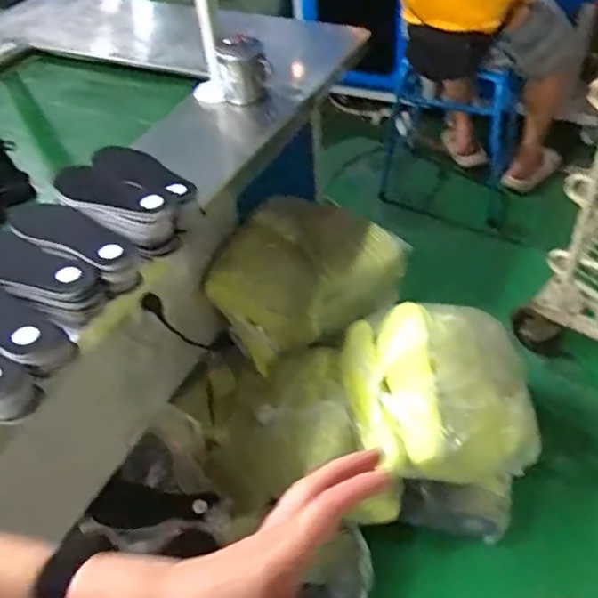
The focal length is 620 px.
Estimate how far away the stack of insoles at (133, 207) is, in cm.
94.7
